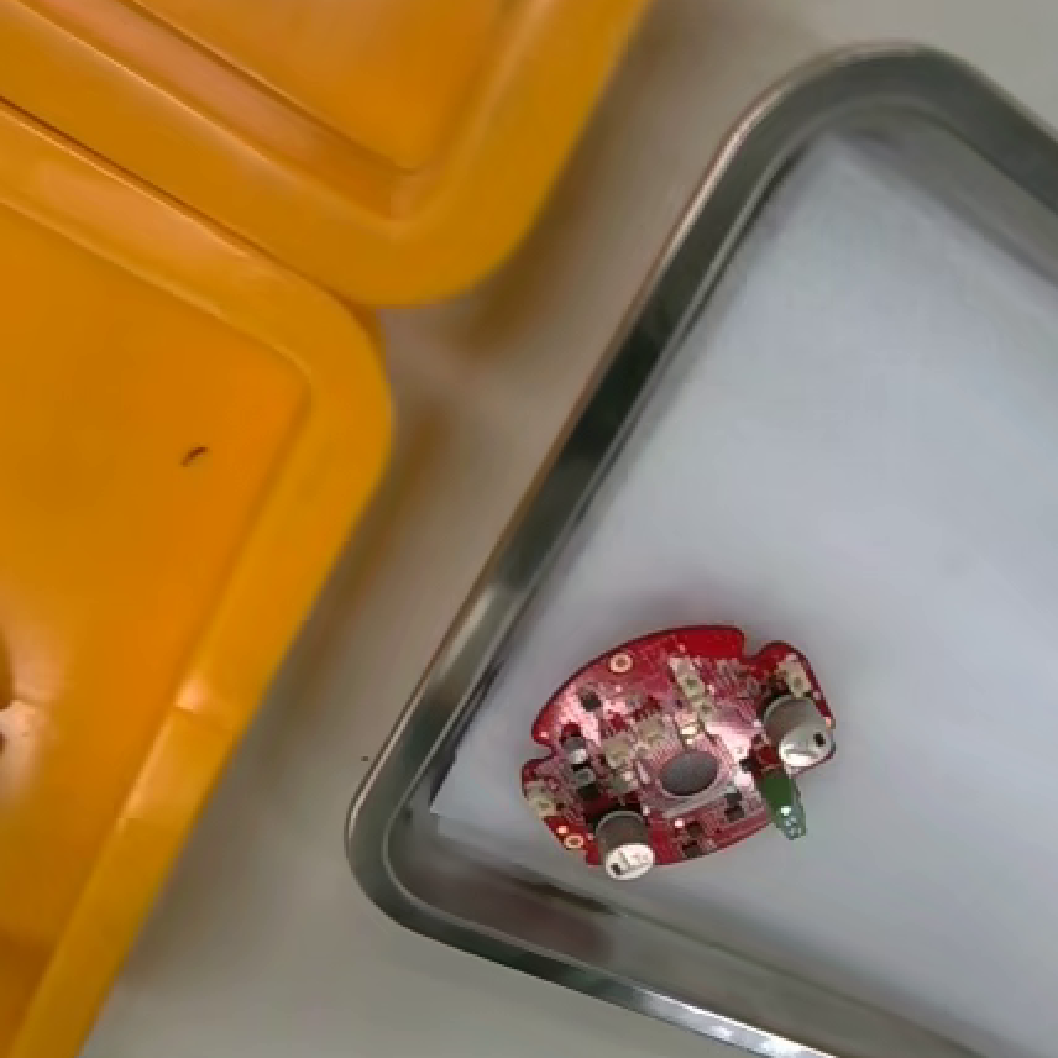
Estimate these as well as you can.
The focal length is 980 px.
(1) Before I do anything, I need to know how wide the board is. Answer in millimeters. A rough figure will do. Number only.
Solution: 93
(2) What's the camera's distance to the board in millimeters? A rough figure will do. Number only.
Solution: 287
